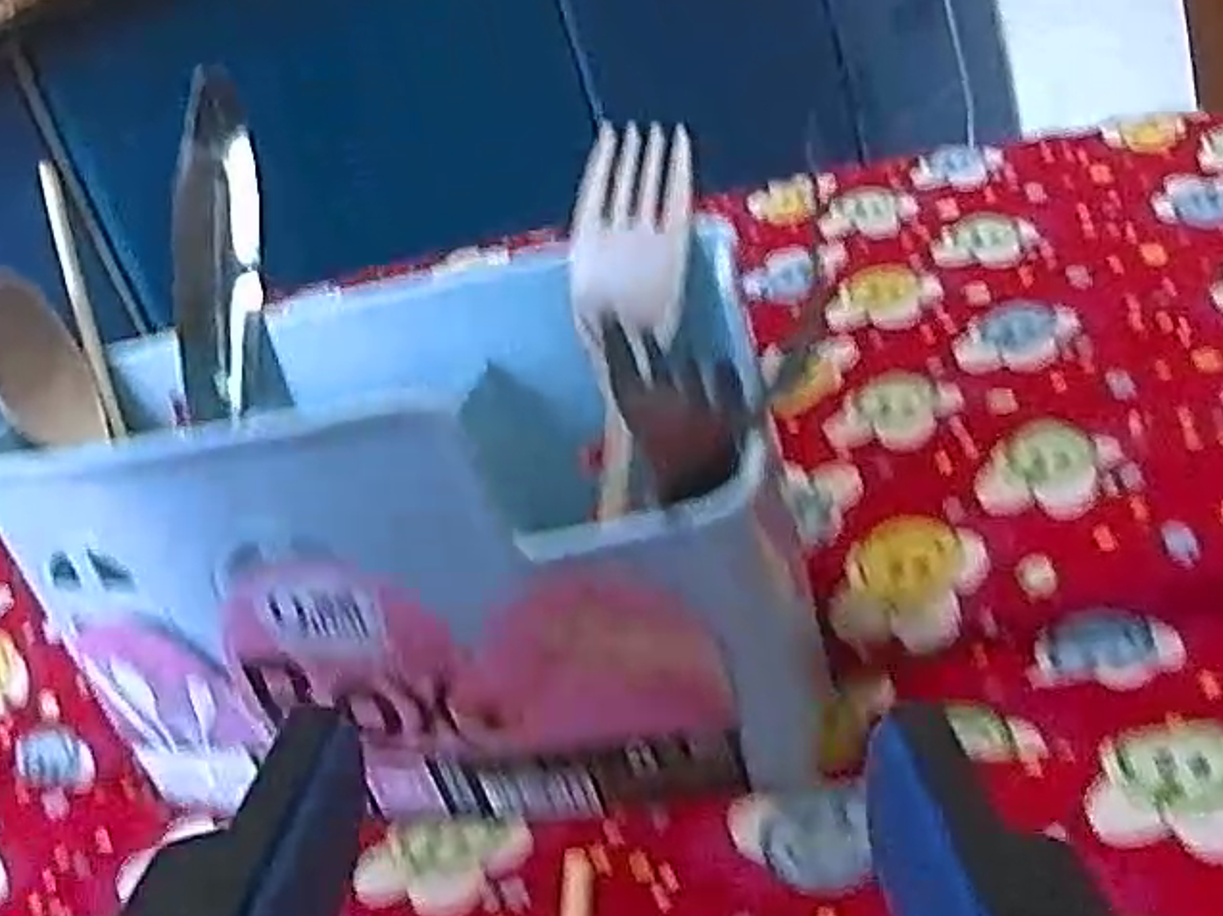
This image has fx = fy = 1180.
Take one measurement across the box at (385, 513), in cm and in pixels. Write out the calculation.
True span ≈ 12.7 cm
Edges: (358, 286), (421, 813)
Apparent span = sqrt((421 - 358)^2 + (813 - 286)^2) = 531 px
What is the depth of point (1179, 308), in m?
0.348
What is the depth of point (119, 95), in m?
0.763
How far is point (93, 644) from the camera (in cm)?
27.1
